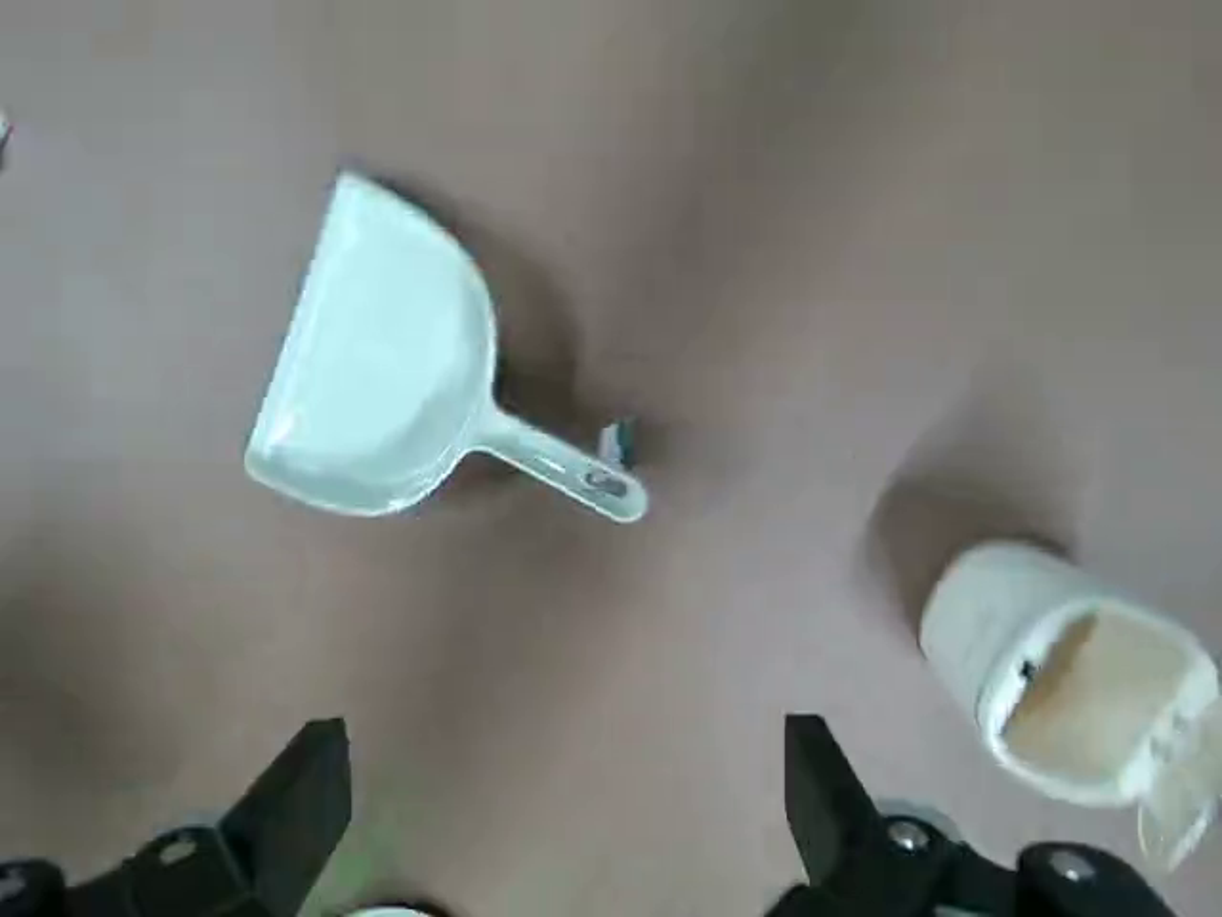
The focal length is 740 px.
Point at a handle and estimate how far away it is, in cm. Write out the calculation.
Position in the image: (600, 486)
Edges: (481, 426), (646, 509)
Span in pixels = √((646 - 481)² + (509 - 426)²) = 185 px
True span ≈ 12.3 cm
Depth = focal length × true span / span in pixels = 740 × 12.3 / 185 = 49.2 cm
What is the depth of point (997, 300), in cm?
52.9
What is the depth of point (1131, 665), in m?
0.507
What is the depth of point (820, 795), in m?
0.109
